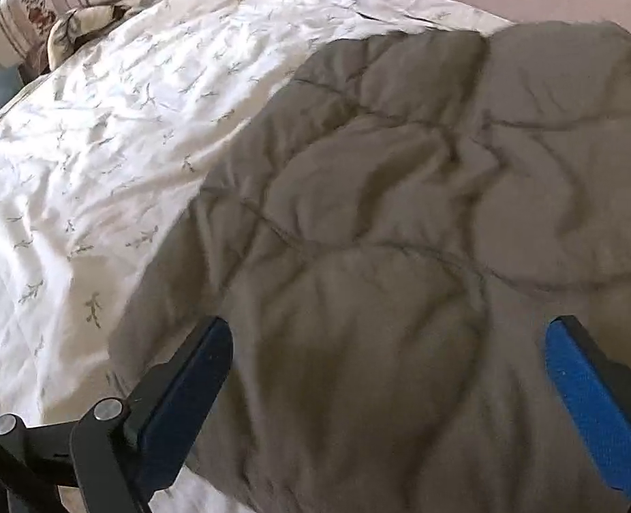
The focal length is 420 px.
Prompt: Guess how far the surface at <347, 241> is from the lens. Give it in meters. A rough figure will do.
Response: Approximately 0.16 m.

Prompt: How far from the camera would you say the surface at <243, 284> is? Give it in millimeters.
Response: About 152 mm.

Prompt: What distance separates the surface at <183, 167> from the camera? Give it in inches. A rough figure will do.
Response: About 11 in.

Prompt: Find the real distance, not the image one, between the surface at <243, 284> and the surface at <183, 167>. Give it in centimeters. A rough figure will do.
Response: I get 16 cm.

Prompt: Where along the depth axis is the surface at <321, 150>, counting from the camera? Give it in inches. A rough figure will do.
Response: 7 in.

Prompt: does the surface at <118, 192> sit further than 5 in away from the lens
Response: yes

